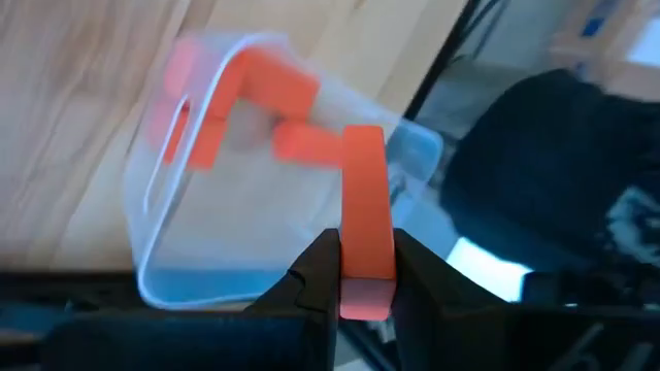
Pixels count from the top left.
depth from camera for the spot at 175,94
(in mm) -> 180 mm.
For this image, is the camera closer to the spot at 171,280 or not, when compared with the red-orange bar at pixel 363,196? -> No.
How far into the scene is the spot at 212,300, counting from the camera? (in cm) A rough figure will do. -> 26 cm.
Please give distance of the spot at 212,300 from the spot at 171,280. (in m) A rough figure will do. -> 0.04 m.
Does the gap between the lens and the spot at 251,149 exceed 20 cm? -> Yes.
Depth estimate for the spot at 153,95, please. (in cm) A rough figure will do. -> 19 cm.
